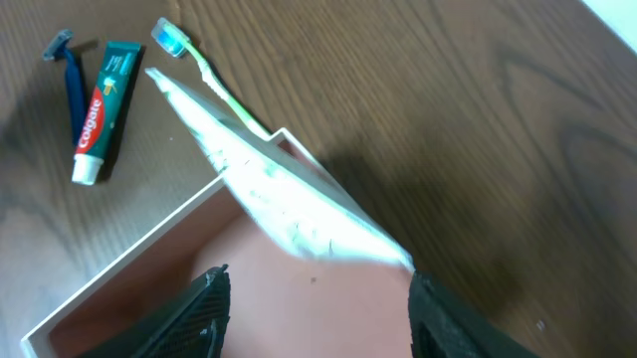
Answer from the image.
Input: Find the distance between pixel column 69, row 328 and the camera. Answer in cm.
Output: 20.8
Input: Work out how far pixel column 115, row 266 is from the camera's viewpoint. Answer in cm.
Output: 18.7
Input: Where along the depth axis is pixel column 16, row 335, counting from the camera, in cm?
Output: 26.8
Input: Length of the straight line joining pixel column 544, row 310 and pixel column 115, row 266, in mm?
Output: 312
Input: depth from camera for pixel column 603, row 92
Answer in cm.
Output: 29.3
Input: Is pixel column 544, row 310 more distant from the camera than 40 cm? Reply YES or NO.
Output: NO
